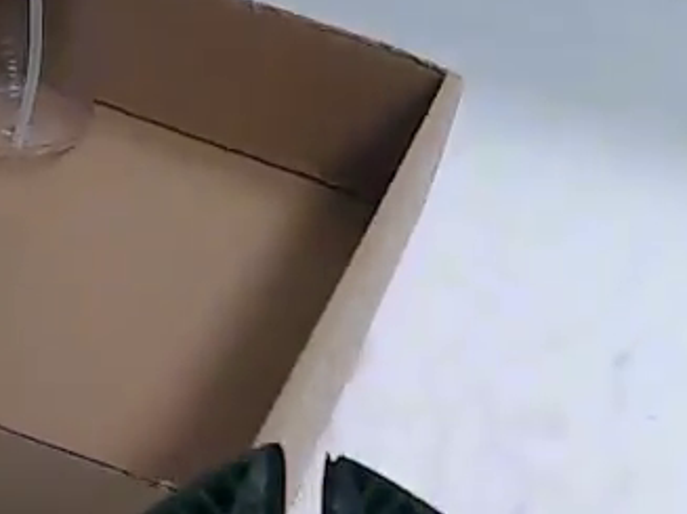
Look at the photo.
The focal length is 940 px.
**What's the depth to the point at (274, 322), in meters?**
0.267 m

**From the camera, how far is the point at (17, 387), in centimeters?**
23.8 cm

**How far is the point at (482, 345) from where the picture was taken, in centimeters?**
27.0 cm

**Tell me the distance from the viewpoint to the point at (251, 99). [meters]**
0.298 m

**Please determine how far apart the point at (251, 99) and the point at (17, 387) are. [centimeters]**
11.4 cm

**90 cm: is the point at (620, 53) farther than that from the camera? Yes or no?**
No

